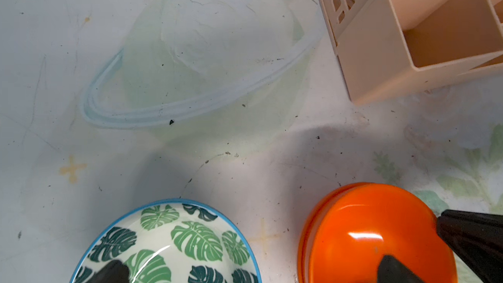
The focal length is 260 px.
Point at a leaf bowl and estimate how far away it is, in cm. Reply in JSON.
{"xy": [186, 254], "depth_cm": 20.8}
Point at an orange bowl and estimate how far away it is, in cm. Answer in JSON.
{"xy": [370, 221], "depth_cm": 21.5}
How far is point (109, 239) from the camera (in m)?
0.17
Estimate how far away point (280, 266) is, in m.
0.23
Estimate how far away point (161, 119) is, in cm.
25.1
